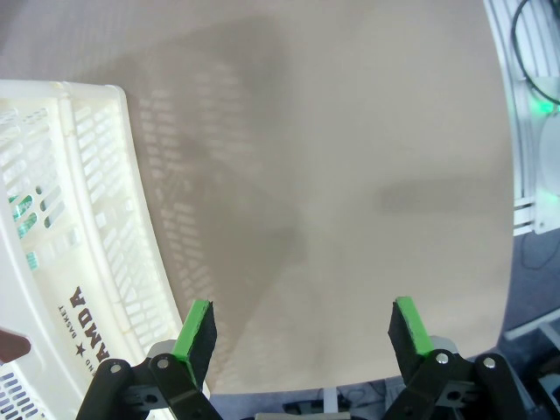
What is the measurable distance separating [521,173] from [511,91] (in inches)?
4.75

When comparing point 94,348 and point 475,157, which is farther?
point 475,157

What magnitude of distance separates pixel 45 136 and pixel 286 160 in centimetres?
18.9

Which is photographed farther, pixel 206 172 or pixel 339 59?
pixel 206 172

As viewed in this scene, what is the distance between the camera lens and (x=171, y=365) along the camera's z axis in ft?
0.289

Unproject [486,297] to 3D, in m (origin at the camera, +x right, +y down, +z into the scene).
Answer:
(0.224, 0.088, 0.285)

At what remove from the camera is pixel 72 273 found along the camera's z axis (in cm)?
18.1

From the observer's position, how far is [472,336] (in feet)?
0.985

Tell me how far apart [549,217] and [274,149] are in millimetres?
453

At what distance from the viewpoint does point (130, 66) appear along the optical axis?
0.827 feet

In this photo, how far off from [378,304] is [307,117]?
189mm

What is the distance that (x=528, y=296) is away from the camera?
3.985 feet

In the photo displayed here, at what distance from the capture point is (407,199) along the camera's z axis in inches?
10.44

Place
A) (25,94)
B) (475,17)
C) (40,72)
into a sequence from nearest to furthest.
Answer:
(25,94), (475,17), (40,72)

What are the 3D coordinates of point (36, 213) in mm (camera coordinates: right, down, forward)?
(-146, -2, 152)

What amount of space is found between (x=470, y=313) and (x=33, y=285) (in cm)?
38.6

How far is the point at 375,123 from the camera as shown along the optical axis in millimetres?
250

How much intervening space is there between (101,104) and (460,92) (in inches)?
12.18

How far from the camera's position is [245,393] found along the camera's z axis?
0.347m

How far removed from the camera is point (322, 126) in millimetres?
255

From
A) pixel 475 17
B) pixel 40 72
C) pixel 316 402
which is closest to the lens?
pixel 475 17

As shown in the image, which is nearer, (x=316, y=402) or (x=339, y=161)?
(x=339, y=161)

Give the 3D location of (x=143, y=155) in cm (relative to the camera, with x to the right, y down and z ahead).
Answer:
(-12.6, -5.6, 27.5)
